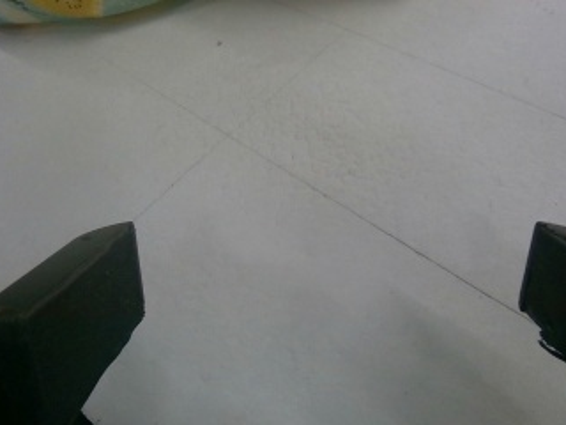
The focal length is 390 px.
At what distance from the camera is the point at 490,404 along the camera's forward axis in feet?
0.36

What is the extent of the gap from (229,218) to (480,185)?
3.94 inches

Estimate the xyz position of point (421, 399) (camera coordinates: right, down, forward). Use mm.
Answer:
(41, 55, 112)

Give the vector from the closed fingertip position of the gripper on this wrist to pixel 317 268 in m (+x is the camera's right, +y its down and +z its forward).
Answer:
(0.000, 0.014, 0.026)

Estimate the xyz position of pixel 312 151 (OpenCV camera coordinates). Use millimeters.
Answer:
(13, -26, 165)

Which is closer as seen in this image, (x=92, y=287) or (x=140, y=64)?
(x=92, y=287)

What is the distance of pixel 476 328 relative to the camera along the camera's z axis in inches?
4.78

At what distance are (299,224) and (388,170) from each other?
0.04 metres

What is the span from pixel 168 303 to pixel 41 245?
0.06 metres

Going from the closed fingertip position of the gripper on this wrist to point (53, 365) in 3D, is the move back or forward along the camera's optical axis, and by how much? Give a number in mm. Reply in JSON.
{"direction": "back", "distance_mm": 52}

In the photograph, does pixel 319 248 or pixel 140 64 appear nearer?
pixel 319 248

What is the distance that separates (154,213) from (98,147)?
4.9 centimetres

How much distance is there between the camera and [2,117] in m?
0.20

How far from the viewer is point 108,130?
0.18 metres

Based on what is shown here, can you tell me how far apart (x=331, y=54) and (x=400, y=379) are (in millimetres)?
152

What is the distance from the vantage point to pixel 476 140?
0.16 m

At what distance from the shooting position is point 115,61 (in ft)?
0.68

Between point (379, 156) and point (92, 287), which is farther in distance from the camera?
point (379, 156)

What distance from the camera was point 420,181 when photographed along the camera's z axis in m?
0.15

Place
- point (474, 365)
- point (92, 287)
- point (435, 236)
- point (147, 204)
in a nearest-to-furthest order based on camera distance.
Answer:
point (92, 287), point (474, 365), point (435, 236), point (147, 204)

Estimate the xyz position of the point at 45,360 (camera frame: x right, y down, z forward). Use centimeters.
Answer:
(-3.5, 2.2, 5.8)

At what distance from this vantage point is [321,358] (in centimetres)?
12.2

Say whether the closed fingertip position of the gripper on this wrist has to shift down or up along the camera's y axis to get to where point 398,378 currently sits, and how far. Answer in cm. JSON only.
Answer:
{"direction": "down", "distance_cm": 4.4}

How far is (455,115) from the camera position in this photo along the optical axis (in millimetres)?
169

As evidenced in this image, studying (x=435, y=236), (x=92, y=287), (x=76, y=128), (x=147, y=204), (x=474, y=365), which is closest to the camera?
(x=92, y=287)

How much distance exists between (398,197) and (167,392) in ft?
0.35

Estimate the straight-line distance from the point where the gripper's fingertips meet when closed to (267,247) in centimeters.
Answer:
3.8
